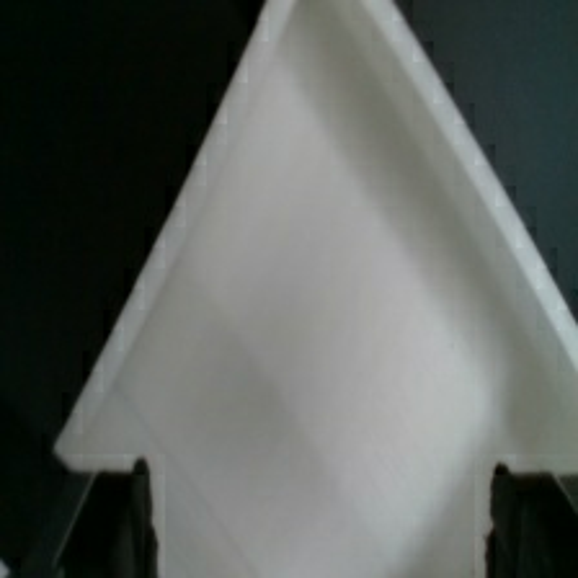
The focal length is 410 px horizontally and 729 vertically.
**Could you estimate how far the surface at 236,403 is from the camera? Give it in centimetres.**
14.3 centimetres

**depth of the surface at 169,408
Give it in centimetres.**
14.3 centimetres

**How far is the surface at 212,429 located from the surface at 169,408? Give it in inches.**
0.6 inches

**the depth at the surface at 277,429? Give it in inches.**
5.7 inches

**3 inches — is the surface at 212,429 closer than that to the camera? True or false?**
False

